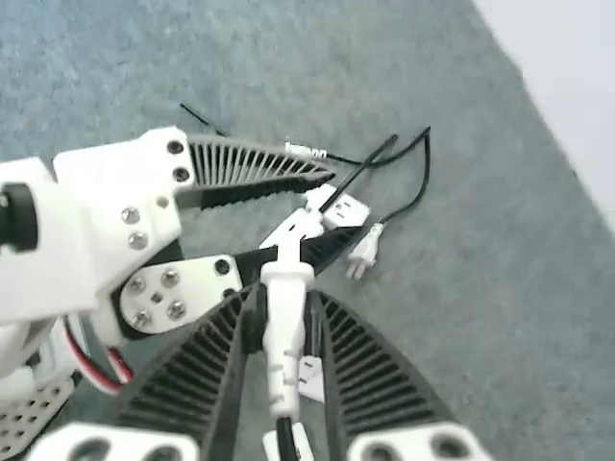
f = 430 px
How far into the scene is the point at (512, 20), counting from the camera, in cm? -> 47.6
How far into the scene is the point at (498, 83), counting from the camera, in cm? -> 51.6
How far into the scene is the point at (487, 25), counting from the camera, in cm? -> 50.7
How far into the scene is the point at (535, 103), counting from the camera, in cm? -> 48.6
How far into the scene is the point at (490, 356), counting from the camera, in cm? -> 38.5
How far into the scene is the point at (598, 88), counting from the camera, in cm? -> 42.1
